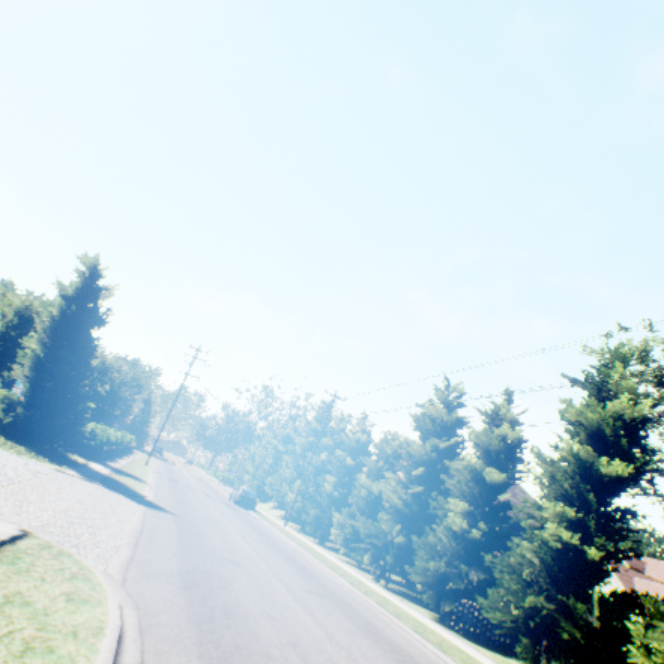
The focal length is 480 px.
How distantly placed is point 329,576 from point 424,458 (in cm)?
928

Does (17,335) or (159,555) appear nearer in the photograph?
(159,555)

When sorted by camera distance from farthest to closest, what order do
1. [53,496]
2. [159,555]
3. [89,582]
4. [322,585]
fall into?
[322,585] > [53,496] > [159,555] > [89,582]

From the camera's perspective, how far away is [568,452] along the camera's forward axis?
1706 cm

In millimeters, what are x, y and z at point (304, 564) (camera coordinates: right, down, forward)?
(-1272, 10288, 20142)

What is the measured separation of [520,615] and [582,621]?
68.5 inches

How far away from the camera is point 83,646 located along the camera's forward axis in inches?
182

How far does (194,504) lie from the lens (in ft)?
84.7

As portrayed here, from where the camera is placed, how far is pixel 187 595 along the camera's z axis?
830 cm

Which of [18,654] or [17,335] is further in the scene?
[17,335]

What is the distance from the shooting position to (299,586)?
14253 mm

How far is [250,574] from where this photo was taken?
1278cm

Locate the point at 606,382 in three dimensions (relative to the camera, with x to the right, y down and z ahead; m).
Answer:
(9.87, 2.04, 18.86)

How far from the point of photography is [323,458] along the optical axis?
41915 millimetres

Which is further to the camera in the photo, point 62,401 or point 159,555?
point 62,401

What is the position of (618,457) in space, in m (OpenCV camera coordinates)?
(9.48, 4.39, 17.12)

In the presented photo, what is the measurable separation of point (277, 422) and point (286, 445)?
16.1 metres

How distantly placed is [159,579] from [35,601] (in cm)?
378

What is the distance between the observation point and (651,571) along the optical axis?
62.5 meters

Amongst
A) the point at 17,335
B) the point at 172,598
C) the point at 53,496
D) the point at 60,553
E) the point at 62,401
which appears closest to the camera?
the point at 60,553

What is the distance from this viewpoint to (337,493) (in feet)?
116

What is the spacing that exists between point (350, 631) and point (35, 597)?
27.2 ft

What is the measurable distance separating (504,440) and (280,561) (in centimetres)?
1198
